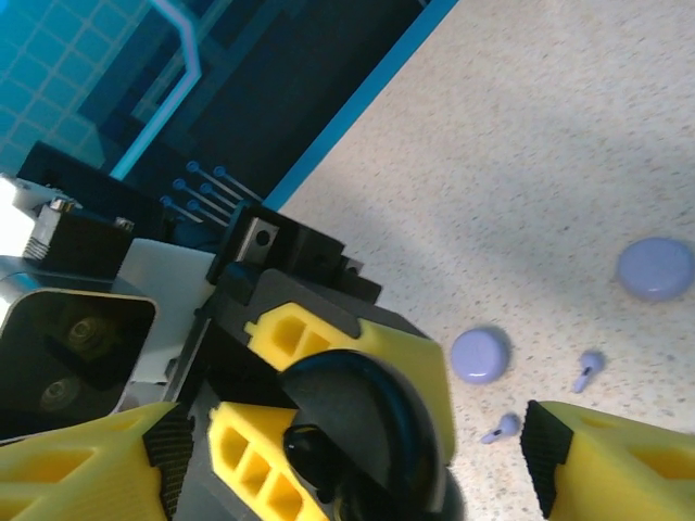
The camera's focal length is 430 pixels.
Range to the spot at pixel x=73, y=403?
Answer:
~11.0 centimetres
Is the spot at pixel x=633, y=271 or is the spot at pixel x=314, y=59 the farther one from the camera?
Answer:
the spot at pixel x=314, y=59
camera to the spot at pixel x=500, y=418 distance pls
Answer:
~35.4 centimetres
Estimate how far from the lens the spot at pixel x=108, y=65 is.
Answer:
~56.1 centimetres
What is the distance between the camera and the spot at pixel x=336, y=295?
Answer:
~13.3 centimetres
